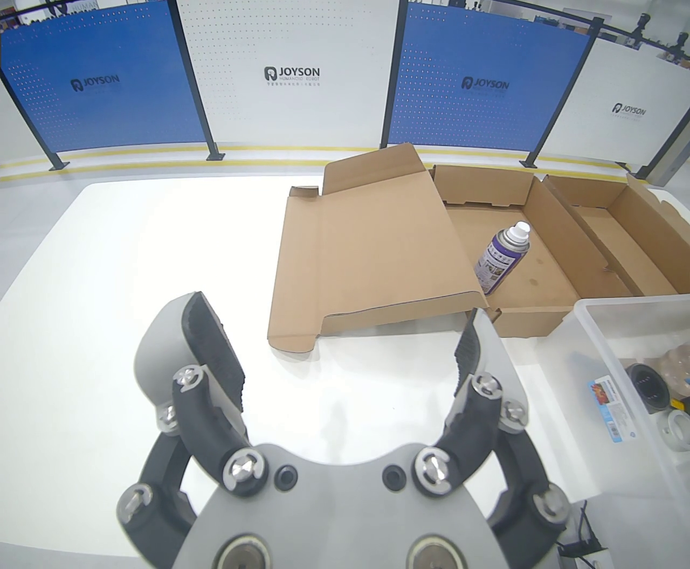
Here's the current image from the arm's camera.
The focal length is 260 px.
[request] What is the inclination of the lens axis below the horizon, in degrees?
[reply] Approx. 52 deg.
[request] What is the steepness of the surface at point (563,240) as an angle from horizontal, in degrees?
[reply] Approx. 85 deg.
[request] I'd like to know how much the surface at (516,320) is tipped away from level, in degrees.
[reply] Approx. 88 deg.
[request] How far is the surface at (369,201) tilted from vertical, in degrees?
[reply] Approx. 74 deg.
